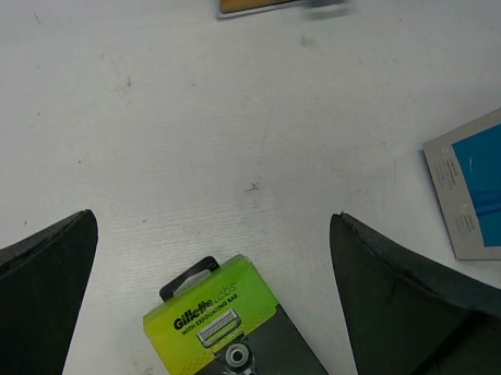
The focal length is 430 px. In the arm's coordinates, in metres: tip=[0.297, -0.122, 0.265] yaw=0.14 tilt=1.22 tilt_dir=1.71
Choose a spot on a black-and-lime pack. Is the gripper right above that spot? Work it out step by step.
Black-and-lime pack: pixel (237, 357)
Where the gripper would land: (222, 274)
Gap right in the image ≈ 0.012 m
Gap up in the image ≈ -0.060 m
Image right, in the arm's axes = (cos(yaw), sin(yaw)) = (cos(0.14), sin(0.14)) = (0.990, 0.140)
Image up, in the arm's axes = (-sin(yaw), cos(yaw)) = (-0.140, 0.990)
Move = gap right × image right + gap up × image up = 0.012 × (0.990, 0.140) + (-0.060) × (-0.140, 0.990) = (0.020, -0.058) m
New position = tip + move = (0.297, -0.122) + (0.020, -0.058) = (0.317, -0.180) m
Distance to move = √(0.020² + (-0.058)²) = 0.061 m
Lined up (within 0.02 m)? 0.061 ≥ 0.02, so no
